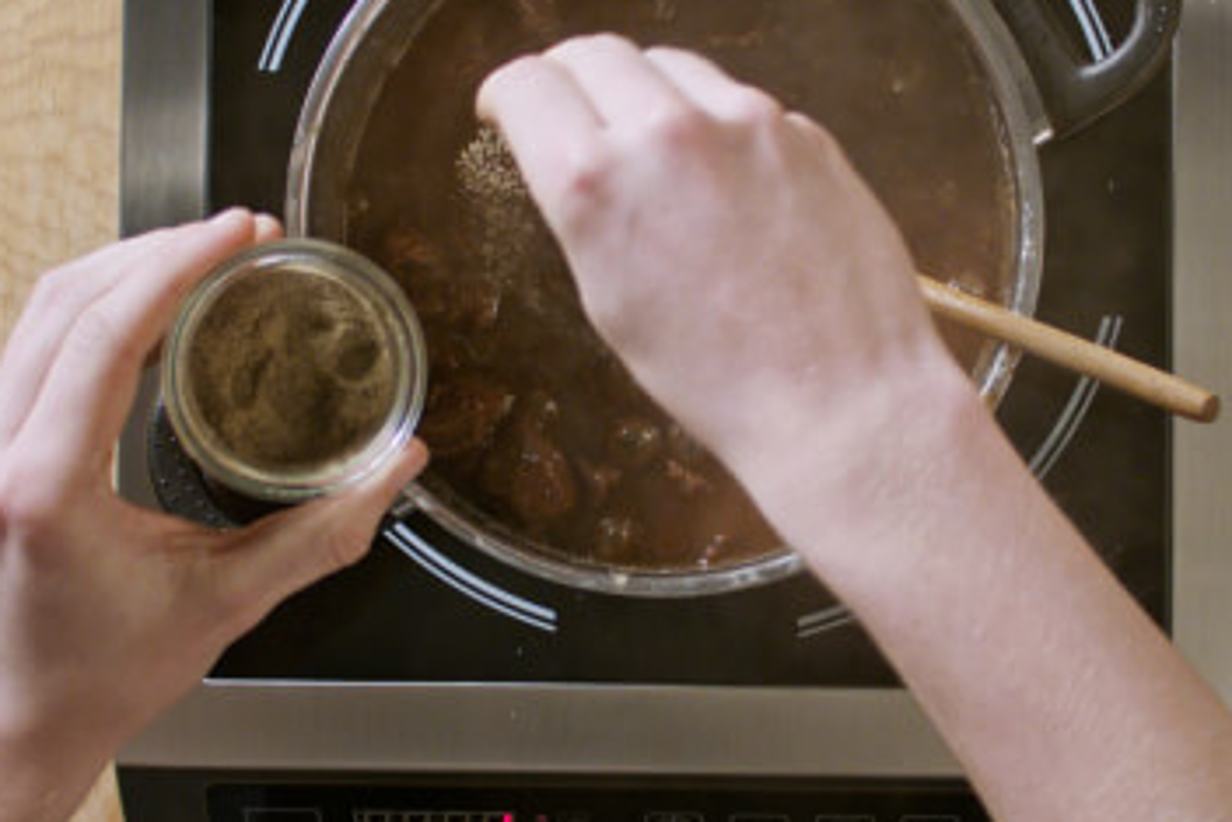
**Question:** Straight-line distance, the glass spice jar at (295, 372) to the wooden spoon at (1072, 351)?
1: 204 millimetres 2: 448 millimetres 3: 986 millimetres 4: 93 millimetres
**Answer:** 1

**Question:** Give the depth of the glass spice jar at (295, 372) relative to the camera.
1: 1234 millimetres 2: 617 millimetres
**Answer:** 2

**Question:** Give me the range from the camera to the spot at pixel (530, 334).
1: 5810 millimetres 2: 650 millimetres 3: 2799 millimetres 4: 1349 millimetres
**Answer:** 2

